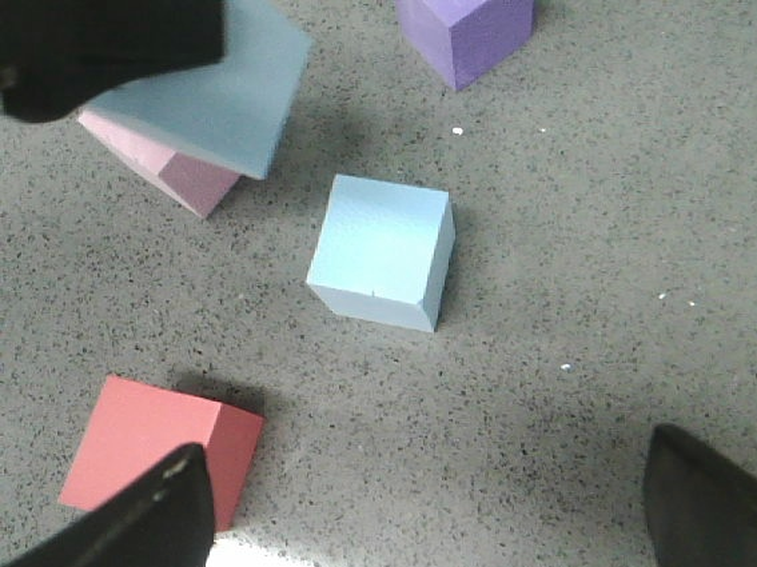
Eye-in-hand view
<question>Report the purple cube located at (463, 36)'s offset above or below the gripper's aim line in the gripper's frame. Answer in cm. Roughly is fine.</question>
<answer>up: 8 cm</answer>
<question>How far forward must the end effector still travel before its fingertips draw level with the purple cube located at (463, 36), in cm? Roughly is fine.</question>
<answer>about 30 cm</answer>
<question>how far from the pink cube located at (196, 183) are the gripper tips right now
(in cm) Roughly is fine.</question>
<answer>about 31 cm</answer>
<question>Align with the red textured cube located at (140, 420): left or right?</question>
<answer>left</answer>
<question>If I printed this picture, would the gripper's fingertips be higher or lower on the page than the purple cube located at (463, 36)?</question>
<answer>lower</answer>
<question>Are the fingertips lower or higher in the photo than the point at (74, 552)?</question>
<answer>higher</answer>
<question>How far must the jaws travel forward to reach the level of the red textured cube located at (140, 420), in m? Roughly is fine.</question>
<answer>about 0.17 m</answer>
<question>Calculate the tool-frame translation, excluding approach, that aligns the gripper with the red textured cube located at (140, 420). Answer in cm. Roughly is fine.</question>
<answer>left: 14 cm / down: 9 cm</answer>
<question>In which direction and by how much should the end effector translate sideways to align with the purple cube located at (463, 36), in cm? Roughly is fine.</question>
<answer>right: 2 cm</answer>
